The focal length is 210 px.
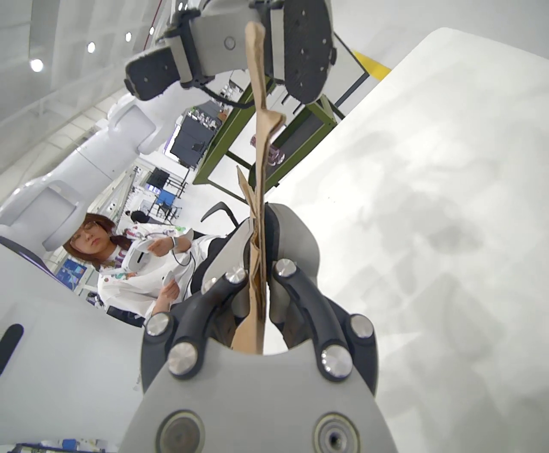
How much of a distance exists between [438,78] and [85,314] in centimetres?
72.6

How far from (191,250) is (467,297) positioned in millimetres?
951

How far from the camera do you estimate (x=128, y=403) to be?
33.0cm

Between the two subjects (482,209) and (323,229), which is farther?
(323,229)

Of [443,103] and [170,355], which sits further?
[443,103]

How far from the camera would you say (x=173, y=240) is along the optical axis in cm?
91.6

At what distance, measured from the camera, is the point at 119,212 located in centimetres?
425.2

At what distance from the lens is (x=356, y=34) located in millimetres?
1567

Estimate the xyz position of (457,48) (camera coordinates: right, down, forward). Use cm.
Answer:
(30.3, -26.3, 28.8)

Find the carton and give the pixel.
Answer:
(260, 128)

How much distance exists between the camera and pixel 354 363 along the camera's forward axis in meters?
0.058

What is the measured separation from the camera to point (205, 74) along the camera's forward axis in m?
0.157

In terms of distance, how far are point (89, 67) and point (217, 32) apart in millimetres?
5940

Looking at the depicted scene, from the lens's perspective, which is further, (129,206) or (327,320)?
(129,206)

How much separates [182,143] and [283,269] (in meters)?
4.290

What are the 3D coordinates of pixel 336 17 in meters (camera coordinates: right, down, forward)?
(0.711, -2.079, 2.023)

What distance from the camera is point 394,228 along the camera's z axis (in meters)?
0.291

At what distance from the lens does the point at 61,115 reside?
147.35 inches
